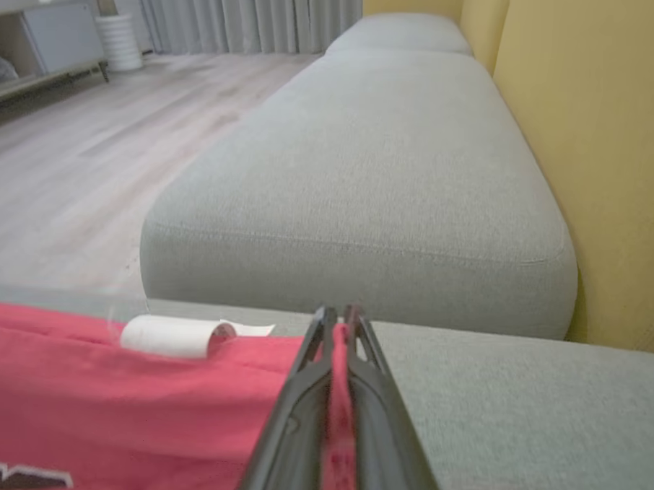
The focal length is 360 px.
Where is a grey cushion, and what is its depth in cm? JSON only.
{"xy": [369, 199], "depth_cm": 42.4}
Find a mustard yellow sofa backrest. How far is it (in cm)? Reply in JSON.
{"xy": [648, 84], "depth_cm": 34.6}
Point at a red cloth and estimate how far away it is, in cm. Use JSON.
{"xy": [22, 406], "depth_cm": 15.9}
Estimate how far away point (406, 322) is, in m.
0.406
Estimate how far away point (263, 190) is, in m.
0.447
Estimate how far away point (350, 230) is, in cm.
40.4
